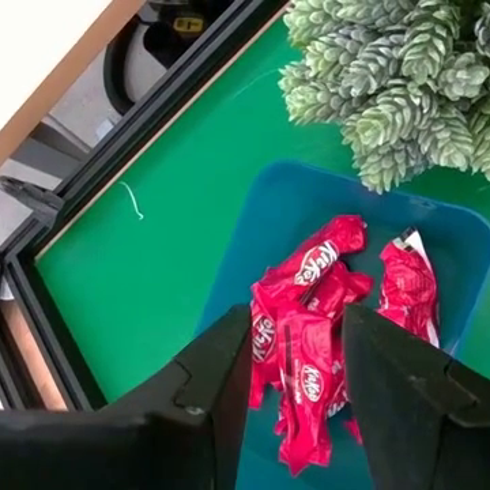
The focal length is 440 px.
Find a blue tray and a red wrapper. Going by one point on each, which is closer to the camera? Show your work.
Blue tray: at (301, 195), depth ≈ 27.3 cm
Red wrapper: at (407, 300), depth ≈ 24.4 cm
Compare the depths: 24.4 < 27.3
Answer: red wrapper
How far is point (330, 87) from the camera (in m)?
0.195
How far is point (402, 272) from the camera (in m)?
0.247
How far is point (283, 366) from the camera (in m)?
0.253
